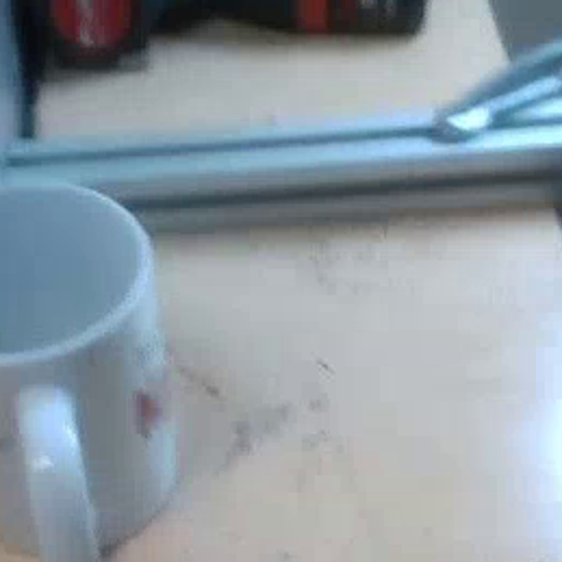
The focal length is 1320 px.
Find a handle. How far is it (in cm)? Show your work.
Position in the image: (55, 476)
Edge pixels: (32, 506), (87, 495)
Size in pixels = sqrt((87 - 32)^2 + (506 - 495)^2) = 56 px
Real size: about 1.6 cm
Distance = focal length * real size / size in pixels = 1320 * 1.6 / 56 = 37.7 cm
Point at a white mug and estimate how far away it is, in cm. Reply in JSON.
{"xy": [22, 307], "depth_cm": 44.8}
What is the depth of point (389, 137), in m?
0.535
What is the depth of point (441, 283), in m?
0.522
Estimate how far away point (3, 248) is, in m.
0.434
